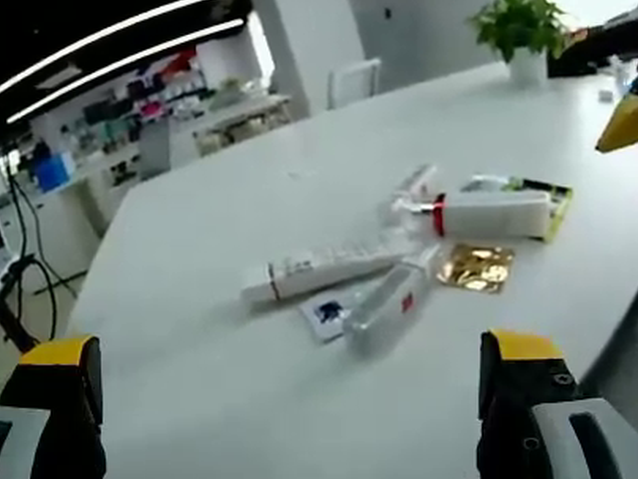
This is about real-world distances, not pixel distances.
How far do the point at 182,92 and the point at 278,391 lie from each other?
5.113 m

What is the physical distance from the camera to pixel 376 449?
18.0 centimetres

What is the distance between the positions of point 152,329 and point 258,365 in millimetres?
153

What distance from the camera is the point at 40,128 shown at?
3770 millimetres

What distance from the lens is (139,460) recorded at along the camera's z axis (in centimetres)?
19.0

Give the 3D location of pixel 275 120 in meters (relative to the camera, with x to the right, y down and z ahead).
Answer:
(-0.490, -1.367, 3.685)

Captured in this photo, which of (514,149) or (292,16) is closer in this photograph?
(514,149)

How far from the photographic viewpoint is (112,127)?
4256 millimetres

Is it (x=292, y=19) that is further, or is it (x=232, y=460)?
(x=292, y=19)

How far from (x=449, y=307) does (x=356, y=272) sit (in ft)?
0.330

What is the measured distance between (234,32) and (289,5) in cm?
276.6

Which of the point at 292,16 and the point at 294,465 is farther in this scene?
the point at 292,16

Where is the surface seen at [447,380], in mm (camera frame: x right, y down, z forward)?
(92, 101, 210)

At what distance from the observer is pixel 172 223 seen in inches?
24.16

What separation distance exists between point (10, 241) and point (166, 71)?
3.466 m

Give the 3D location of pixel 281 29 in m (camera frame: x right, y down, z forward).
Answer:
(-0.274, -1.739, 2.384)

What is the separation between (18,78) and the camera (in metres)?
2.739

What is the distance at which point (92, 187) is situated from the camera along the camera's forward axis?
8.092 feet

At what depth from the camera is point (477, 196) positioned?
32.9 cm

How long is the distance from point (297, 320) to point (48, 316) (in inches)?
99.93

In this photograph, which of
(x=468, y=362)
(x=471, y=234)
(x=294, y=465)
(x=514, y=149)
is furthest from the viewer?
(x=514, y=149)

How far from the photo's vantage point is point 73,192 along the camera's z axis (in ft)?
7.135

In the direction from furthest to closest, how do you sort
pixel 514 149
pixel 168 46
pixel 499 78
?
pixel 168 46 → pixel 499 78 → pixel 514 149
